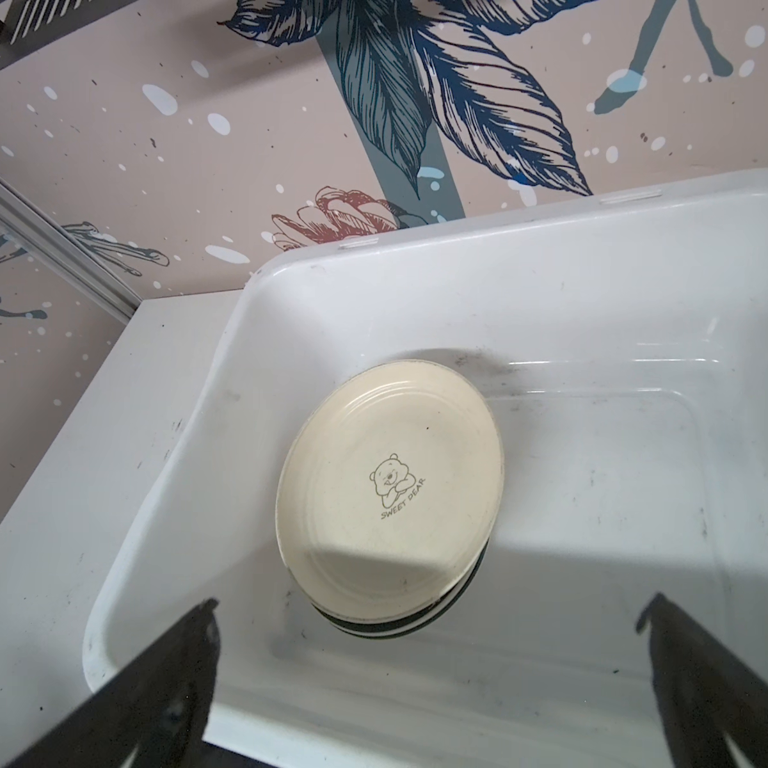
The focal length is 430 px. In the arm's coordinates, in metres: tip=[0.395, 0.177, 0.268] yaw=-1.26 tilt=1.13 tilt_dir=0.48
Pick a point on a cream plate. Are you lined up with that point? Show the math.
Cream plate: at (388, 500)
Spot straight below the gripper: (559, 684)
Gap right in the picture ~ -0.109 m
Gap up in the picture ~ 0.117 m
Picture right, in the arm's axes = (cos(yaw), sin(yaw)) = (cos(-1.26), sin(-1.26)) = (0.306, -0.952)
Picture up, in the arm's axes = (-sin(yaw), cos(yaw)) = (0.952, 0.306)
Move = gap right * picture right + gap up * picture up = -0.109 * (0.306, -0.952) + 0.117 * (0.952, 0.306) = (0.078, 0.140) m
Target = tip + move = (0.395, 0.177) + (0.078, 0.140) = (0.473, 0.317) m
Length of the move = sqrt(0.078**2 + 0.140**2) = 0.160 m
Lined up (within 0.02 m)? 0.160 >= 0.02, so no
